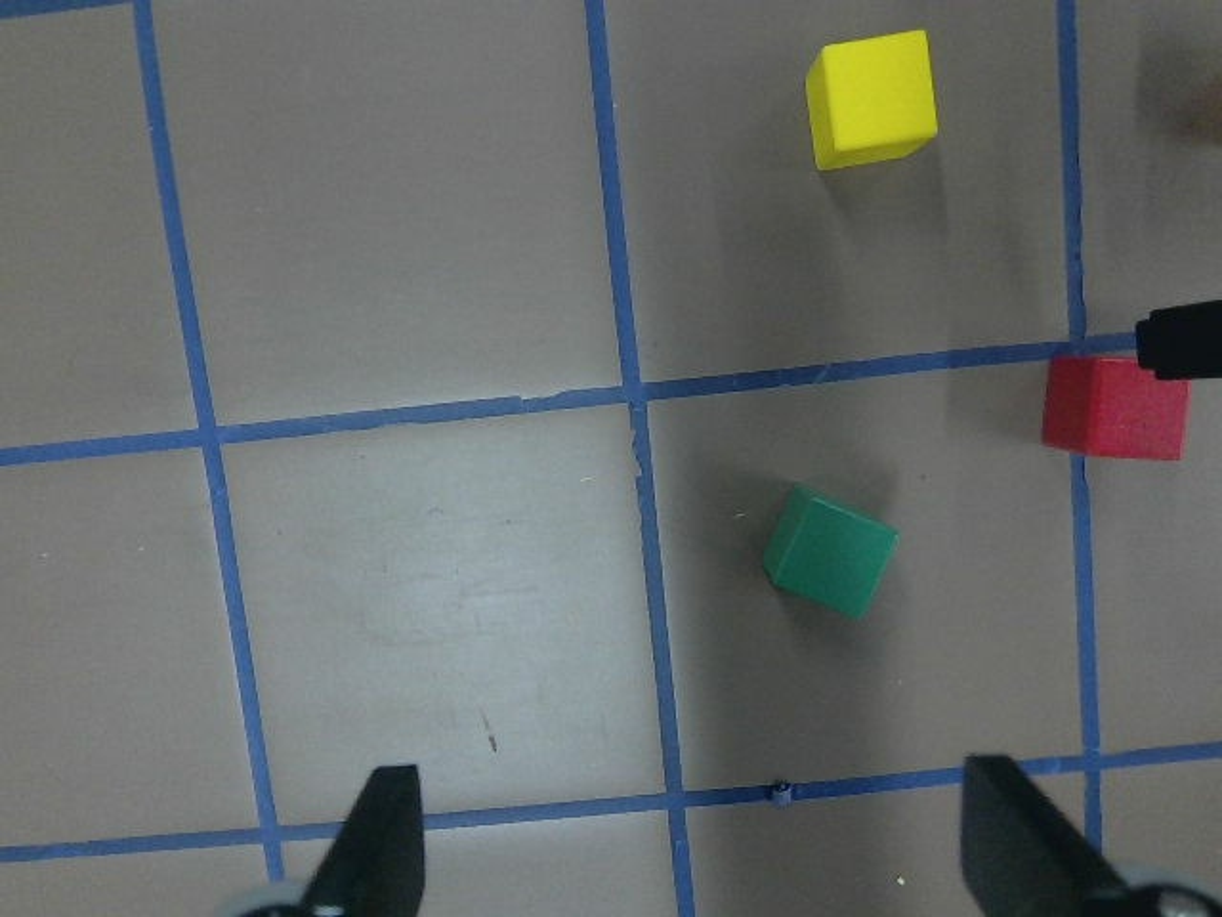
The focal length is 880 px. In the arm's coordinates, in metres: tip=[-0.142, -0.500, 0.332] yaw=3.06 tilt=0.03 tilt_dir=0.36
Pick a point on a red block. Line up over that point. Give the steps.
Red block: pixel (1110, 409)
Spot straight below the gripper: (654, 492)
Gap right in the picture ≈ 0.224 m
Gap up in the picture ≈ 0.048 m
Picture right, in the arm's axes = (cos(yaw), sin(yaw)) = (cos(3.06), sin(3.06)) = (-0.997, 0.082)
Picture up, in the arm's axes = (-sin(yaw), cos(yaw)) = (-0.082, -0.997)
Move = gap right · picture right + gap up · picture up = 0.224 · (-0.997, 0.082) + 0.048 · (-0.082, -0.997) = (-0.227, -0.029) m
New position = tip + move = (-0.142, -0.500) + (-0.227, -0.029) = (-0.369, -0.529) m
Distance to move = √((-0.227)² + (-0.029)²) = 0.229 m
Lined up to begin with (within 0.02 m)? 0.229 ≥ 0.02, so no
